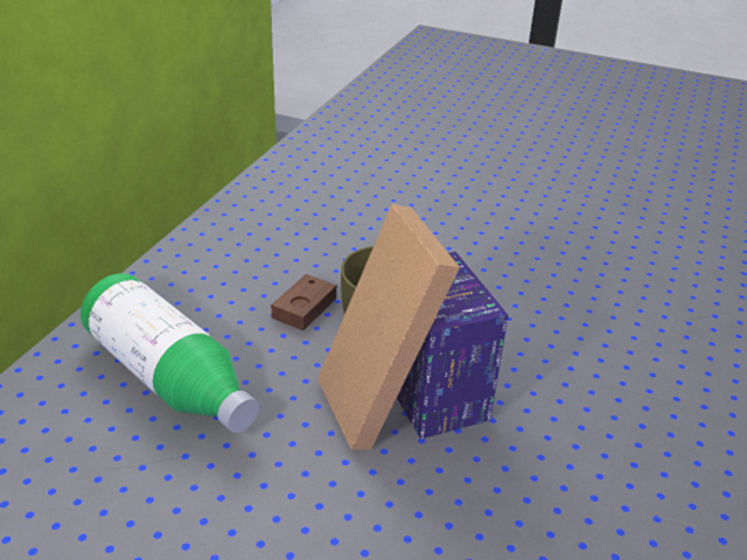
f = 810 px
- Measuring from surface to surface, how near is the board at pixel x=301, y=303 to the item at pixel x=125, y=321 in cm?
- 8.6 cm
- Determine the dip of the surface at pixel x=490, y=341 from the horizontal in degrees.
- 90 deg
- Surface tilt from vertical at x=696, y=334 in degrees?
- 90 deg
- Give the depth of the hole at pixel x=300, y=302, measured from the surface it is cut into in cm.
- 0.3 cm
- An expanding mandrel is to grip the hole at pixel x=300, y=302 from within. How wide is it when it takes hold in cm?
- 1.8 cm
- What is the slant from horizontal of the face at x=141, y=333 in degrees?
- 34 deg
